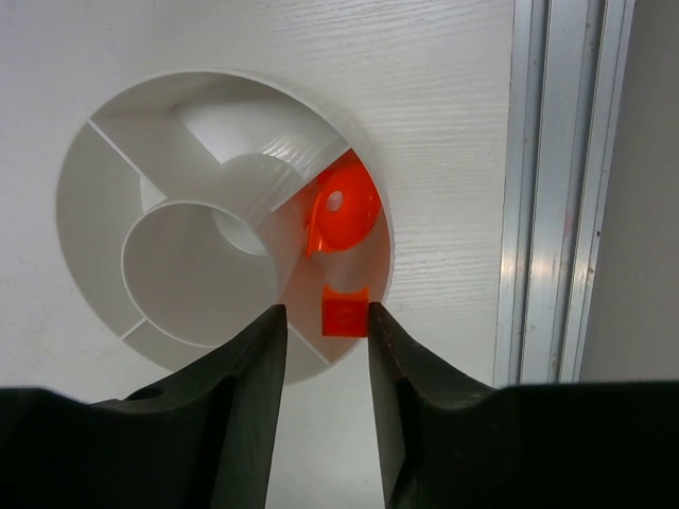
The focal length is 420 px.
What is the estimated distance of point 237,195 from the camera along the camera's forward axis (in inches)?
6.39

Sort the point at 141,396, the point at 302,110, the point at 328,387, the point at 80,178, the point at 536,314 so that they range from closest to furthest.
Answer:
the point at 141,396 < the point at 80,178 < the point at 302,110 < the point at 536,314 < the point at 328,387

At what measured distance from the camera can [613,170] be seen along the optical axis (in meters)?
0.263

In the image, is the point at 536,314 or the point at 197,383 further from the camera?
the point at 536,314

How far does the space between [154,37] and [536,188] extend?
0.807 feet

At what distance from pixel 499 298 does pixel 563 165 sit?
0.309 feet

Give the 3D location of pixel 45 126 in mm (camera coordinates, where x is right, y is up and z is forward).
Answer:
(-186, 82, 259)

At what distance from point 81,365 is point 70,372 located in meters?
0.014

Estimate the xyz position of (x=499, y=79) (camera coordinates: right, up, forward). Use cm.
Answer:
(8.7, 9.9, 22.9)

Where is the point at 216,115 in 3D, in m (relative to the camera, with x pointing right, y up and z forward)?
(-0.069, 0.079, 0.230)

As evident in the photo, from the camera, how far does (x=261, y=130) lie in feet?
0.768

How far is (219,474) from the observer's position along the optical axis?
0.067m

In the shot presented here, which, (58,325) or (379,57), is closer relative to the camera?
(379,57)

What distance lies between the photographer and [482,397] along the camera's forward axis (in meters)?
0.066

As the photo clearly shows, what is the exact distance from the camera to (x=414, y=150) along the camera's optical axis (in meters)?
0.248

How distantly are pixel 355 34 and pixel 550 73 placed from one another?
11.5cm

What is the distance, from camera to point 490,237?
0.873 feet

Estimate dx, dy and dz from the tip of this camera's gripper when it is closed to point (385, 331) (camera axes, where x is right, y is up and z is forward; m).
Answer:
(0.017, 0.000, -0.037)

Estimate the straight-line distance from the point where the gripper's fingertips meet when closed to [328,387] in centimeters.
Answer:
19.4

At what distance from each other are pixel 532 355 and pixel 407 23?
0.807 ft

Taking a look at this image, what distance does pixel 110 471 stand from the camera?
0.043 metres

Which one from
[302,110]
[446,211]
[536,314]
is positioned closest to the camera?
[302,110]

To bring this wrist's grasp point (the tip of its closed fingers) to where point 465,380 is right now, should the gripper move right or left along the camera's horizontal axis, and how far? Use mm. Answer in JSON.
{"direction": "right", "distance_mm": 29}

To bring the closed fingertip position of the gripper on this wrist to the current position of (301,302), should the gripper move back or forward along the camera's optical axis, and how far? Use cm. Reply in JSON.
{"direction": "forward", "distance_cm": 5.9}

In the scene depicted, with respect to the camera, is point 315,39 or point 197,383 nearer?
point 197,383

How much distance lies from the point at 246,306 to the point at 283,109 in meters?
0.108

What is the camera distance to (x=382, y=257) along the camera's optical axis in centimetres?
20.2
